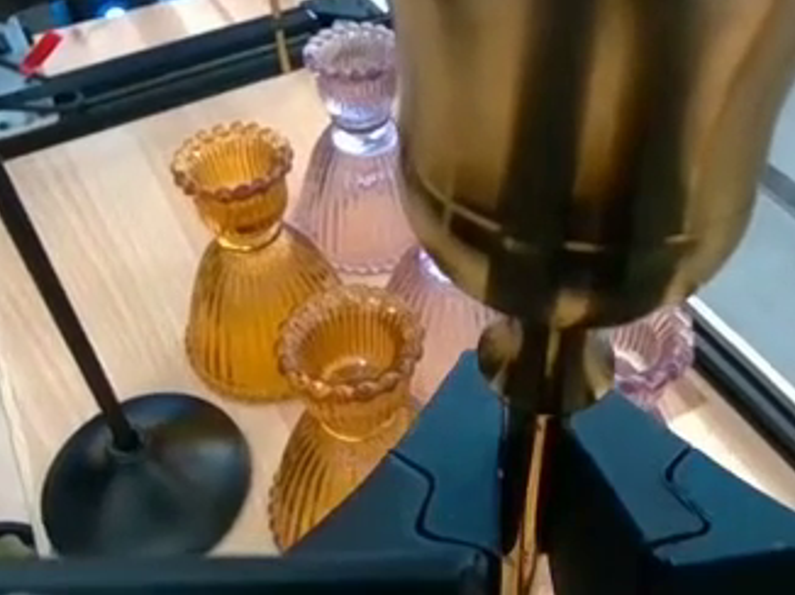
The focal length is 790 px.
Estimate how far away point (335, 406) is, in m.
0.205
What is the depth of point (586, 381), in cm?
8.4
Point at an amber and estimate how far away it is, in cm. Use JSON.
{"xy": [267, 271], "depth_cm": 28.0}
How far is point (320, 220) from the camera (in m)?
0.343
